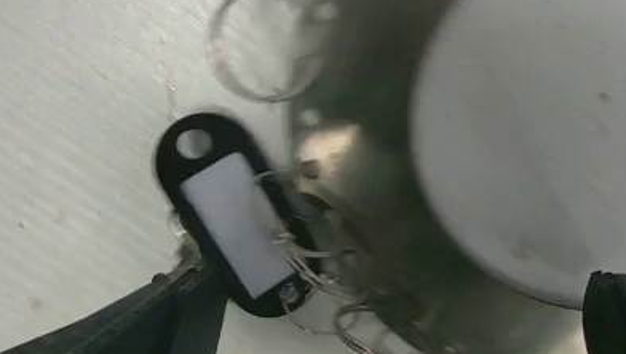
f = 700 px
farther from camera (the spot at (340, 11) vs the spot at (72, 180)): the spot at (72, 180)
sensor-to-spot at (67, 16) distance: 15.5 centimetres
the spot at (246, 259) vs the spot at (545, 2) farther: the spot at (246, 259)
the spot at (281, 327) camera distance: 17.4 centimetres
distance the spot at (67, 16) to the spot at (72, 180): 3.8 centimetres
